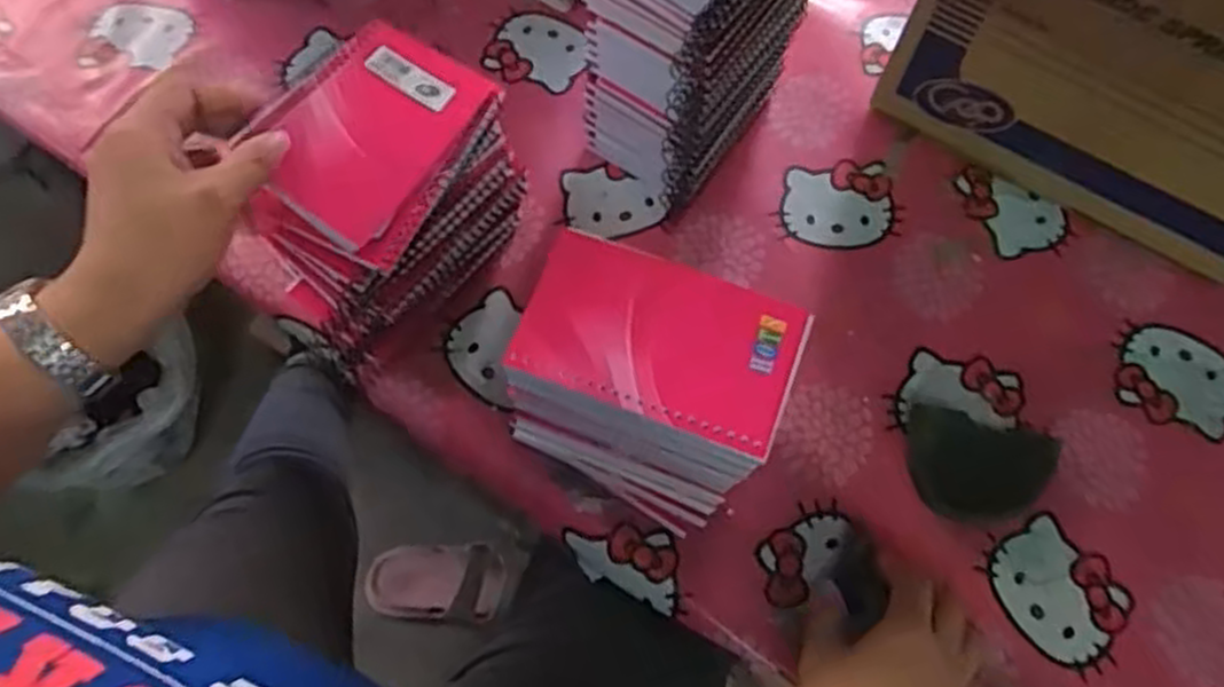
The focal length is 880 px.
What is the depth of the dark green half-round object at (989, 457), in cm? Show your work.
Opposite edges: (904, 454), (1059, 454)
Actual size ~ 9.7 cm
Size in the image = 1059 - 904 = 155 px
Distance = focal length * actual size / size in the image = 880 * 9.7 / 155 = 55.1 cm
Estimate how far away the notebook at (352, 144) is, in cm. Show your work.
Opposite edges: (451, 57), (326, 244)
Actual size ~ 12.5 cm
Size in the image = sqrt((451 - 326)**2 + (244 - 57)**2) = 225 px
Distance = focal length * actual size / size in the image = 880 * 12.5 / 225 = 48.9 cm
